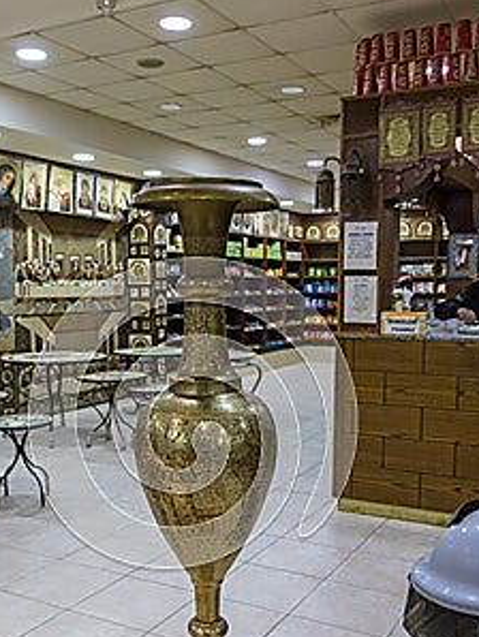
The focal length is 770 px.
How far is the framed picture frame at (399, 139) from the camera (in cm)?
452.3
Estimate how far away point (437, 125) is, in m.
4.39
